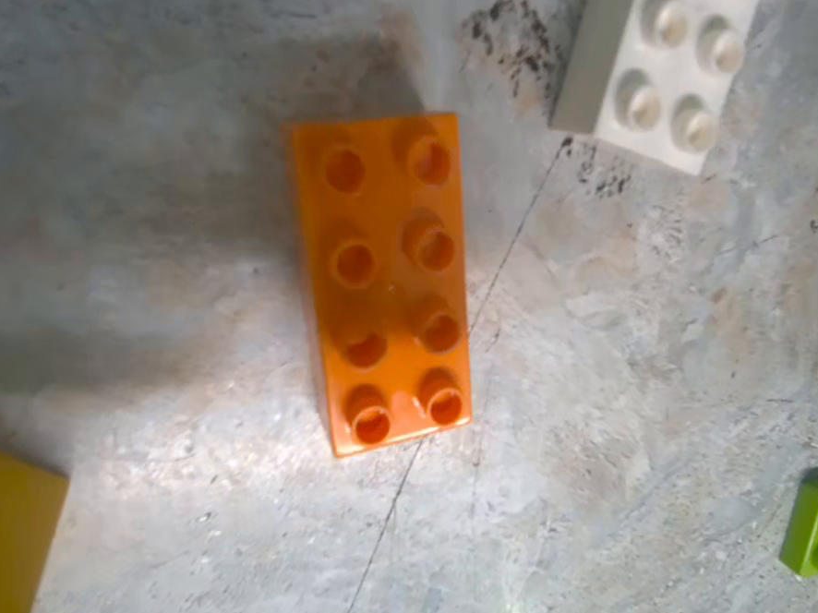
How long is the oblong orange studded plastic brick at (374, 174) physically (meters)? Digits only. 0.062
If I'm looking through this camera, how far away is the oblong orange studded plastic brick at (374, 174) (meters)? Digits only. 0.116
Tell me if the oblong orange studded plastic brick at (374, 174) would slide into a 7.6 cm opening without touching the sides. Yes
